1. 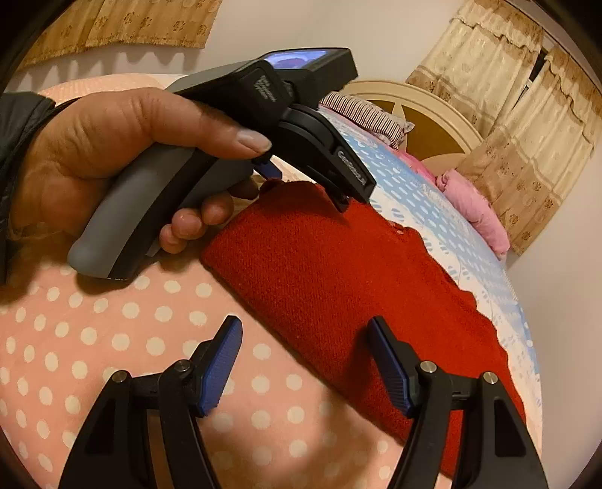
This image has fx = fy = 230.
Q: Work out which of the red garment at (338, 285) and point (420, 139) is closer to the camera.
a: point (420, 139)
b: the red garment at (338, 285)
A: b
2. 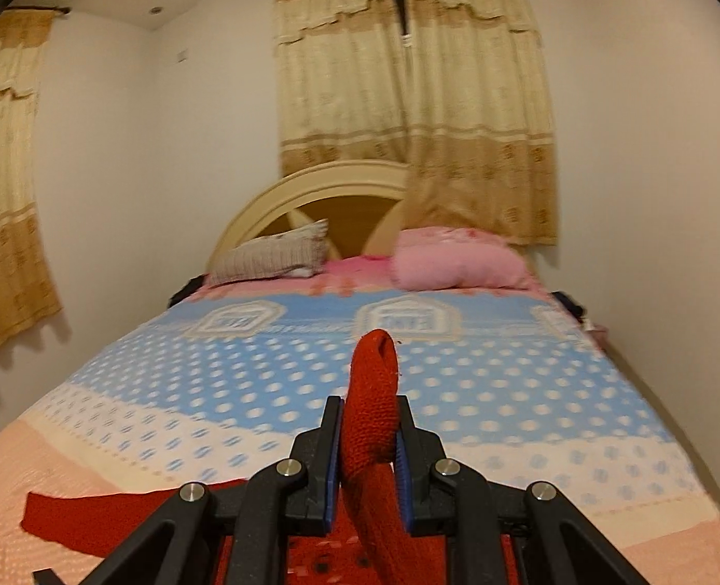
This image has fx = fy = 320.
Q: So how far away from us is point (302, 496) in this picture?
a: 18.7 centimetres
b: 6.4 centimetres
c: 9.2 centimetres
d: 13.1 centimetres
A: b
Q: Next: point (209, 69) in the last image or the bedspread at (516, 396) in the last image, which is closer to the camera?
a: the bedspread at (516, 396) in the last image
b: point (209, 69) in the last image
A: a
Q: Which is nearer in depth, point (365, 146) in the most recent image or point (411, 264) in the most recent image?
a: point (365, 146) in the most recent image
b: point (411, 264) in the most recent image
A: b
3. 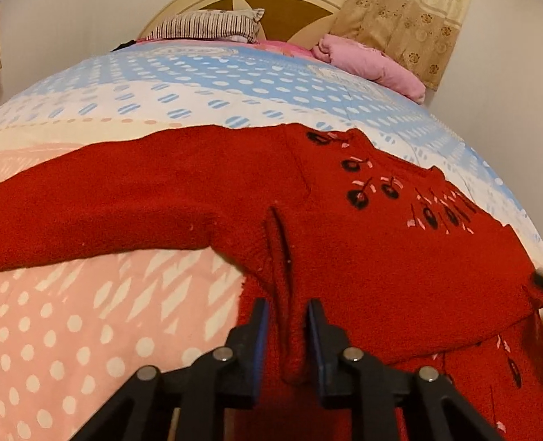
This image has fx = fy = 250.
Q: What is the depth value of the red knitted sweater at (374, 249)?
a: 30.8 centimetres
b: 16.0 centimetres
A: b
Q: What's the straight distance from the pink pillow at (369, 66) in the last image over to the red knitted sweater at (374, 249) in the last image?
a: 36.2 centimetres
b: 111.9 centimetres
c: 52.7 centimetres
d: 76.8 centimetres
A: b
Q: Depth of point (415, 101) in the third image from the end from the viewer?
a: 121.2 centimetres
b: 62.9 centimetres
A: a
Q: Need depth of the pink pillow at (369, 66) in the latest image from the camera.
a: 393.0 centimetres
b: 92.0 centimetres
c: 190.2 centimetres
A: b
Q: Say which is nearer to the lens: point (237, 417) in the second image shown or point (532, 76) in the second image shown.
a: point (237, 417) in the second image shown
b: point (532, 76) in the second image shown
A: a
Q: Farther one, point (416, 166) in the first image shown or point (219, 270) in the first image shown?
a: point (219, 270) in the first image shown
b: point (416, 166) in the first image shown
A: b
